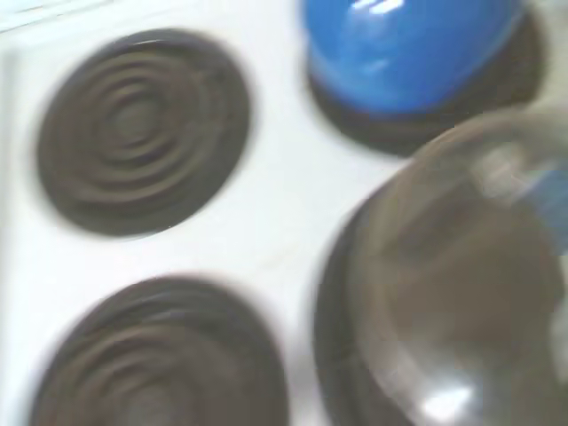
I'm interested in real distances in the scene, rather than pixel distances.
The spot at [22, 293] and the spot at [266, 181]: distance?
224 millimeters
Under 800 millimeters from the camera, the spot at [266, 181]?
yep
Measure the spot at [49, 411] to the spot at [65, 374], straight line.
26 millimeters
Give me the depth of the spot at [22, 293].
446 millimeters
